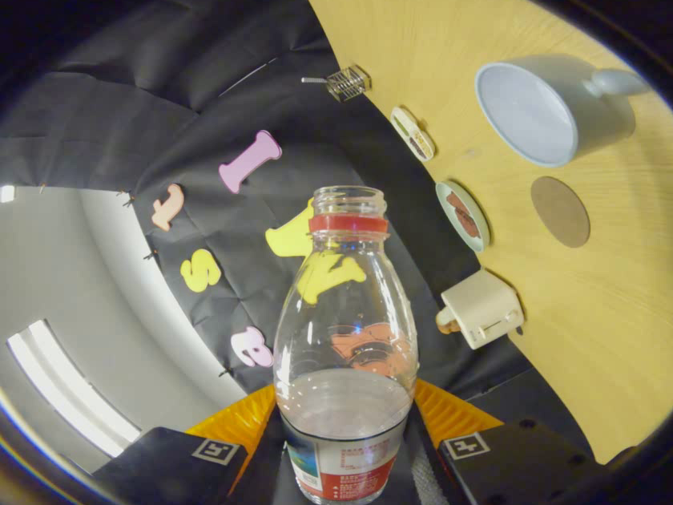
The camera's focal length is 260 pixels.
Measured from the camera, the bottle at (345,353) is 8.3 centimetres away.
The distance separating pixel (247,413) and pixel (126,284) is roughly 196.0 centimetres.
From the viewpoint of this photo, pixel (202,272) is 115.5 centimetres away.
